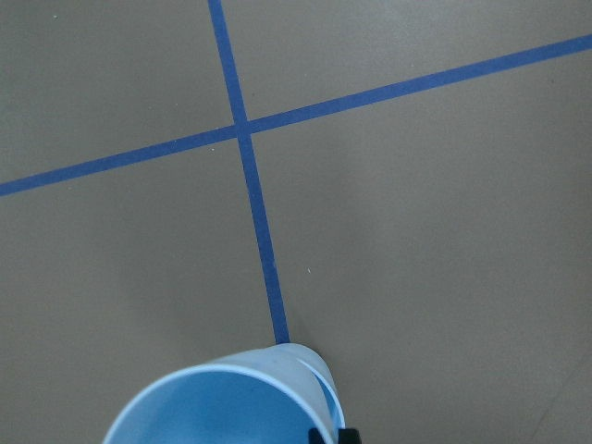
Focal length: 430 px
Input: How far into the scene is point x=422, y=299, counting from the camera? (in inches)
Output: 11.3 inches
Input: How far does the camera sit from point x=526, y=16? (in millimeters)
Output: 295 millimeters
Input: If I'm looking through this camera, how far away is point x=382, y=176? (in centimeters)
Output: 29.8 centimeters
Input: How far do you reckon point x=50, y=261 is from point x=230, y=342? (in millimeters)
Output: 154 millimeters
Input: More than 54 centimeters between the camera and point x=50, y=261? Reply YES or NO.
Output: NO
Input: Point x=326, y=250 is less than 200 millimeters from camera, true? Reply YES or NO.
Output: NO
